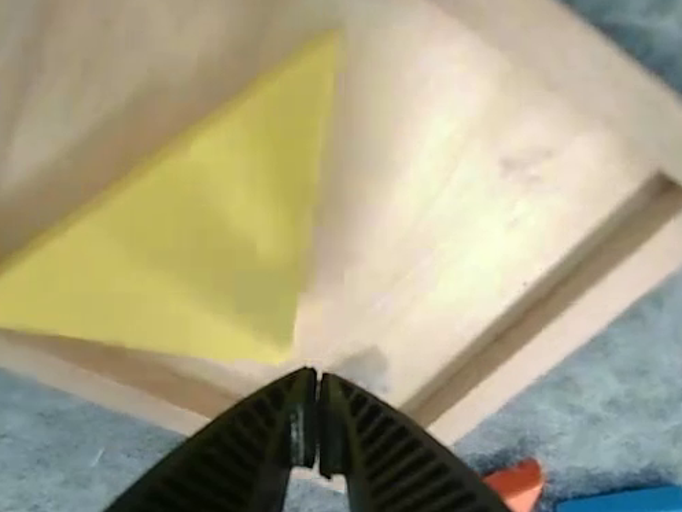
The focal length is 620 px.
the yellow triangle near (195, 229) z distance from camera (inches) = 4.5
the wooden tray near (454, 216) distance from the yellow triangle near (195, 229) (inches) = 1.9
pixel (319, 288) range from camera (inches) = 5.0
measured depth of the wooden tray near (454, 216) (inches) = 4.6
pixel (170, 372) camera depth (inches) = 5.7
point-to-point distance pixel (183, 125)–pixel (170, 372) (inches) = 2.5
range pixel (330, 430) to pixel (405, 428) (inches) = 0.5
